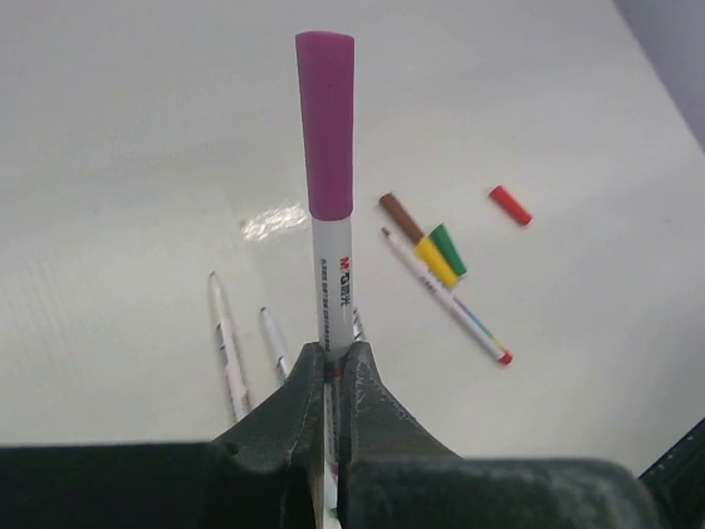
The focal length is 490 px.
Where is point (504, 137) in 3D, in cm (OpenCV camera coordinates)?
(14.0, -11.7, 44.7)

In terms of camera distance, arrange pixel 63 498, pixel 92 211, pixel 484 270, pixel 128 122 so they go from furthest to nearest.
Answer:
pixel 484 270
pixel 128 122
pixel 92 211
pixel 63 498

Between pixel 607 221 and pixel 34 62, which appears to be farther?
pixel 607 221

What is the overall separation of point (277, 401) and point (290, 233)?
0.787 feet

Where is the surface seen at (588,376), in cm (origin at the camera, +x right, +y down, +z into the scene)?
(19.1, 9.0, 38.6)

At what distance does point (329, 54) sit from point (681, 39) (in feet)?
2.267

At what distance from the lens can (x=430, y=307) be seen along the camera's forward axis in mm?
352

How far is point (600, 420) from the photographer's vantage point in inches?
14.75

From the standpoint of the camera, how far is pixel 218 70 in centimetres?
35.5

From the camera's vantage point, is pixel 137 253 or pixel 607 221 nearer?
pixel 137 253

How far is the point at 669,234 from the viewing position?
491 mm

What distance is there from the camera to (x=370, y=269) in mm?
344

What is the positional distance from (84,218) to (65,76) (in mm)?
99

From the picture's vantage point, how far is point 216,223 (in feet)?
1.031

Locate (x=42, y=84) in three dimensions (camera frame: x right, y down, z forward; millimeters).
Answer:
(-190, -110, 303)

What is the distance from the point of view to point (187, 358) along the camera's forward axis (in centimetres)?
27.9

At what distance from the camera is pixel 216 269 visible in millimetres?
303

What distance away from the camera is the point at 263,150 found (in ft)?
1.134

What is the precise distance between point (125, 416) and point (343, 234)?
7.90 inches

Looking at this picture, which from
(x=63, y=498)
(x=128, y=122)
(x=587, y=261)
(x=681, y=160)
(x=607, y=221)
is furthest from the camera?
(x=681, y=160)

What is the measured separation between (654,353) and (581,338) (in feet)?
0.284

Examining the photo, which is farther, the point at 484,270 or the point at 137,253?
the point at 484,270

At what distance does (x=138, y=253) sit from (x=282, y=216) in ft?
0.305
